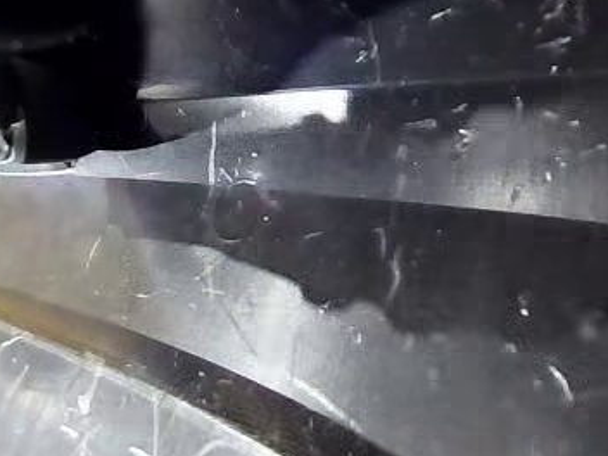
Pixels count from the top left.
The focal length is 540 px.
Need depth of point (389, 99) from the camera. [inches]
4.1in

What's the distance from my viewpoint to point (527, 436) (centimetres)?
7.4cm

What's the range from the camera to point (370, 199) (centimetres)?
9.9cm

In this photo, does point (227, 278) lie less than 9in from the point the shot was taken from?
Yes

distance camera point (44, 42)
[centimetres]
7.8cm

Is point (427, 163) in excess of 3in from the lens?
Yes

